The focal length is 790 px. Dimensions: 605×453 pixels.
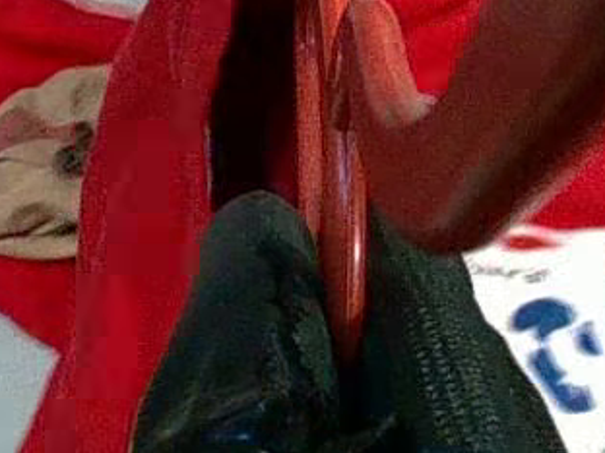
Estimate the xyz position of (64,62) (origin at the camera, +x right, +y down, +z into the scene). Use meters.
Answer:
(-0.093, -0.064, 0.296)

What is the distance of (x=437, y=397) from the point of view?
60 mm

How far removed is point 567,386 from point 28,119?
0.197 m

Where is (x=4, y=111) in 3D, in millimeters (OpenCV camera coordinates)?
(-98, -38, 248)

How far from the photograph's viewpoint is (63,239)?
24.2 centimetres

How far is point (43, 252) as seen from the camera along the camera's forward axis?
24.1 centimetres

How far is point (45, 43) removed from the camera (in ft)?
0.972

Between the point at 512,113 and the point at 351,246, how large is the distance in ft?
0.086

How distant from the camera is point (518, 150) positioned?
0.052 m

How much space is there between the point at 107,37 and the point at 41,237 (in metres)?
0.107

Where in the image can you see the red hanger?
[324,88]

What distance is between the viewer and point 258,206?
7.6 cm

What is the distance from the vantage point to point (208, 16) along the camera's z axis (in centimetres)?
11.9

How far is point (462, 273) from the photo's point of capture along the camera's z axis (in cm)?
7.2

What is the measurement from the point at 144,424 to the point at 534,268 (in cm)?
24.3

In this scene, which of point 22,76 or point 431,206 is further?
point 22,76

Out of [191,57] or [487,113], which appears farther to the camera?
[191,57]
